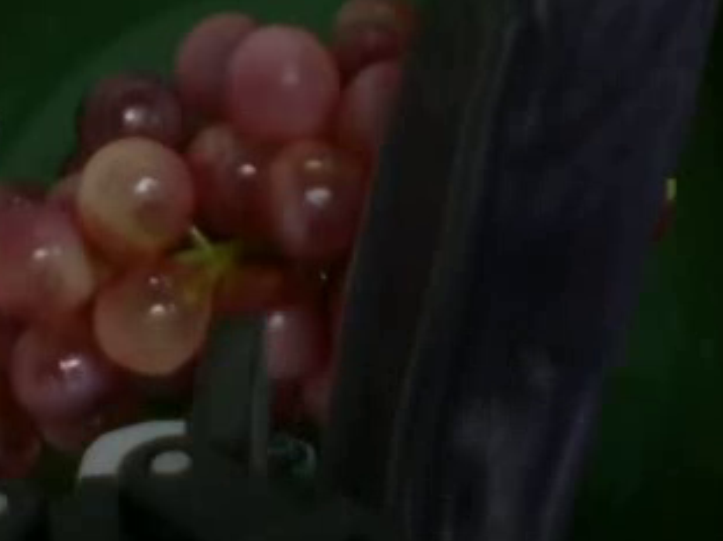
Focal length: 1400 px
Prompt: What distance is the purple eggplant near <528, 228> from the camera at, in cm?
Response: 19.6 cm

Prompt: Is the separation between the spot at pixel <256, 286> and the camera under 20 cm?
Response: no

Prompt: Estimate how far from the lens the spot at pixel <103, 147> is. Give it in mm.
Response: 245 mm

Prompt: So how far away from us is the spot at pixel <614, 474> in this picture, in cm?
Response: 26.9 cm

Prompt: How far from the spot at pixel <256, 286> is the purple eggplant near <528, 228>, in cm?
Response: 6.1 cm

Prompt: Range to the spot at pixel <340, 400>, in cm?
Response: 22.0 cm

